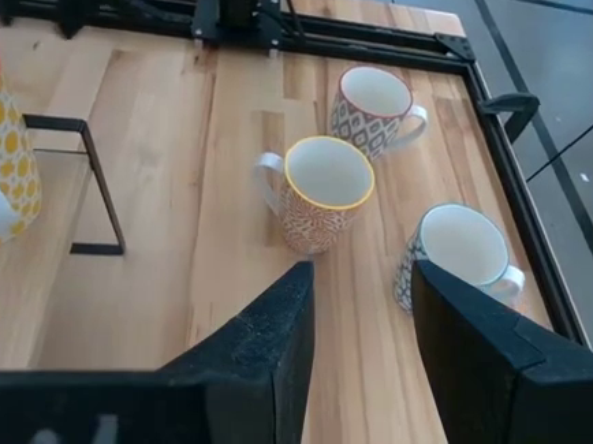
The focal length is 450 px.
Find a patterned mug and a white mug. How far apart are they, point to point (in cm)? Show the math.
Patterned mug: at (327, 185), depth ~ 43.8 cm
White mug: at (458, 239), depth ~ 41.6 cm
Gap across the image ~ 13.3 cm
Depth gap = 43.8 - 41.6 = 2.2 cm
Total distance = sqrt(gap across the image**2 + depth gap**2) = sqrt(13.3**2 + 2.2**2) = 13.5 cm
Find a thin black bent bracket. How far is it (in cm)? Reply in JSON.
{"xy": [53, 123], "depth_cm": 28.6}
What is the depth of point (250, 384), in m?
0.050
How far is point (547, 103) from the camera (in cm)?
236.5
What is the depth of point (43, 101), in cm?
51.9
